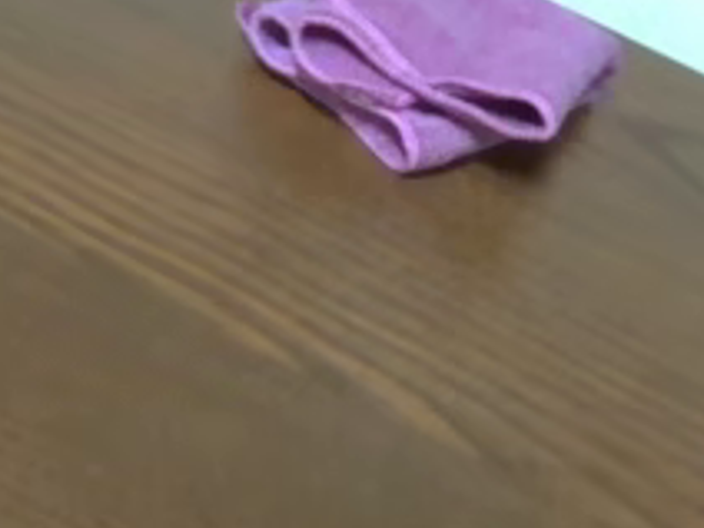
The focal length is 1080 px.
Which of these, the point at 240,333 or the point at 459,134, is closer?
the point at 240,333

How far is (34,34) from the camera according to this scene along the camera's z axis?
1.438ft

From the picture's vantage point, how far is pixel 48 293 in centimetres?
33.1

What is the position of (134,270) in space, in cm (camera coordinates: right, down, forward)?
(-6.7, 0.3, 34.8)

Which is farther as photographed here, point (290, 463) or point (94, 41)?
point (94, 41)

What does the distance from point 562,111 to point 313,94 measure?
100mm

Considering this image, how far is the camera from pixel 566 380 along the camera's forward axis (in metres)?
0.362

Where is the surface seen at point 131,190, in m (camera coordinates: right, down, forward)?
(-0.073, -0.024, 0.379)

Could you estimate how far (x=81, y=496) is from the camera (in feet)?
0.911

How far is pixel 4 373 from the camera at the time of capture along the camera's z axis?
0.303 meters

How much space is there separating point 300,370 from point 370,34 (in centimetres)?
16.0

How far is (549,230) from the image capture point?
0.431 metres

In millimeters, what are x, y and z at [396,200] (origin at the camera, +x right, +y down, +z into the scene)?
(18, -23, 416)

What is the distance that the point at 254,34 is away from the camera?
0.448m

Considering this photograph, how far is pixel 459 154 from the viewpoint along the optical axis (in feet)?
1.487

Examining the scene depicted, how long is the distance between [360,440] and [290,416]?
0.021m

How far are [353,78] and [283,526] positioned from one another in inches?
8.07

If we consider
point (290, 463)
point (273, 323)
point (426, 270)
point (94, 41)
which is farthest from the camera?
point (94, 41)

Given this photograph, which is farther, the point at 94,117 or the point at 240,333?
the point at 94,117

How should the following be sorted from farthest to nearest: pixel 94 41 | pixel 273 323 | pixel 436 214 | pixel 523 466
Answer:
pixel 94 41, pixel 436 214, pixel 273 323, pixel 523 466

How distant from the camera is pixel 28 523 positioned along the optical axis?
0.268 metres

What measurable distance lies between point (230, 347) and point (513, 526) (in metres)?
0.101

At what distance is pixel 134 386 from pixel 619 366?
16.8 centimetres
